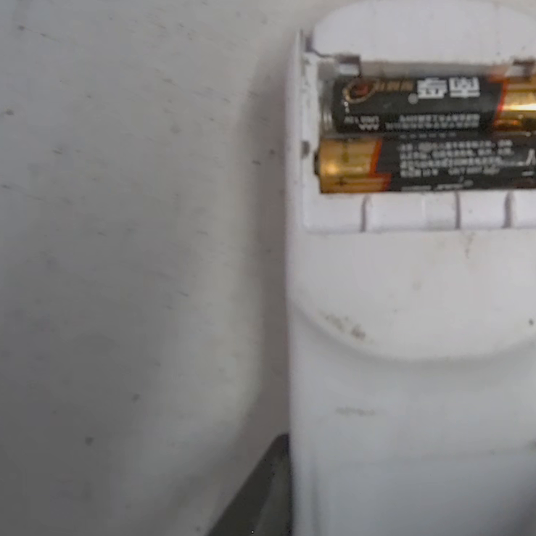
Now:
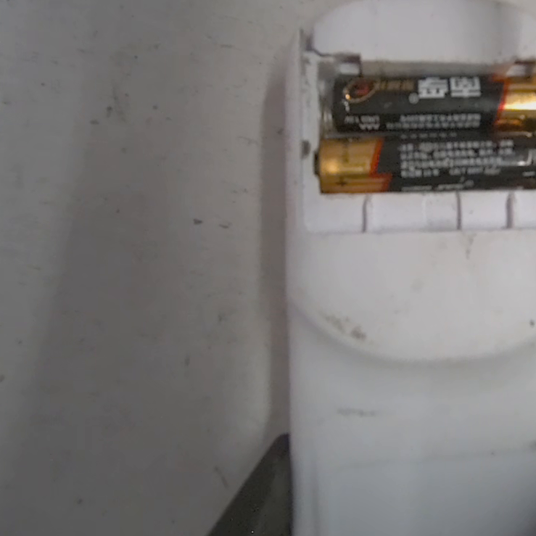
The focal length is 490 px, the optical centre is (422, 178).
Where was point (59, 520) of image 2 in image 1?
out of view
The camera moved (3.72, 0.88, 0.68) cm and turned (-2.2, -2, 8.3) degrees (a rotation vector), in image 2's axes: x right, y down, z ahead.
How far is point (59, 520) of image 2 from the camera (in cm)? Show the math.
Same point in image 1: out of view, so can't triangulate
Estimated depth ~ 10.0 cm
